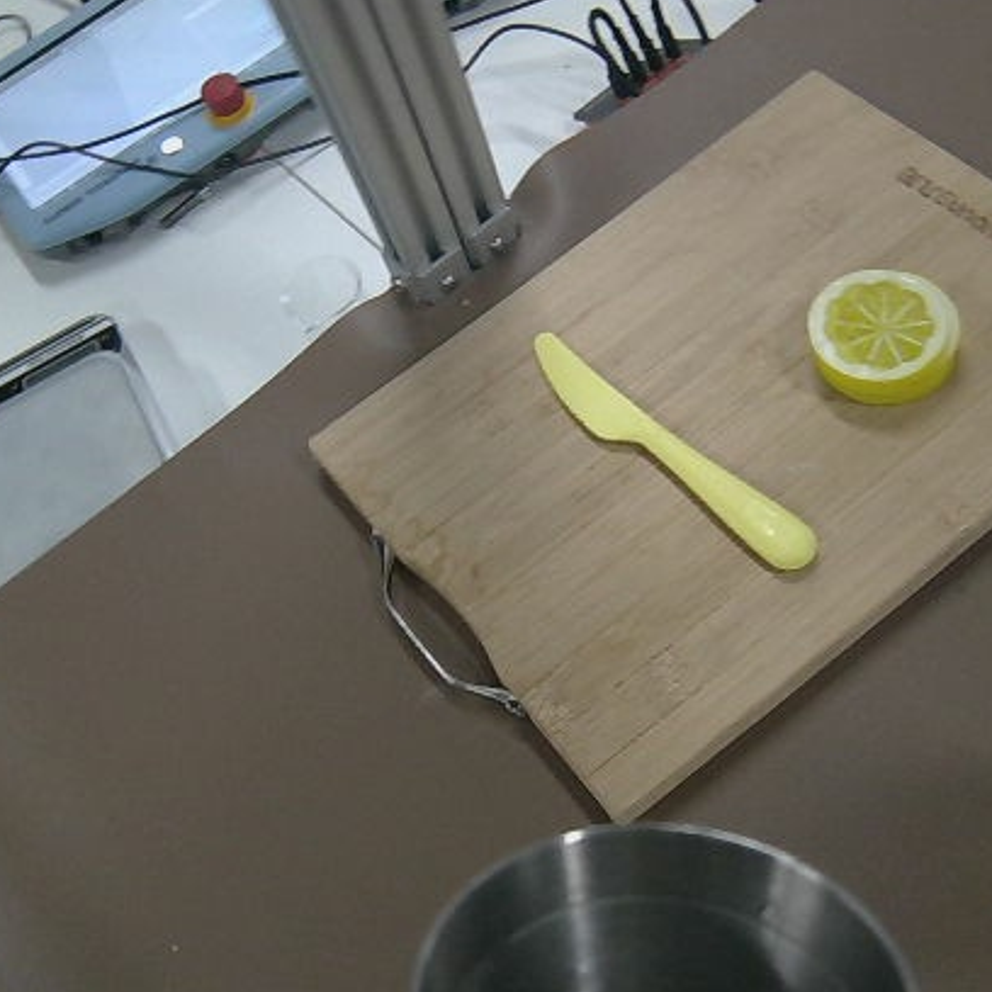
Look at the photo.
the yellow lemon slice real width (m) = 0.063
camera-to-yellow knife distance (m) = 0.467
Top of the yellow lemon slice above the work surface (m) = 0.036
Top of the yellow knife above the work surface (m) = 0.020
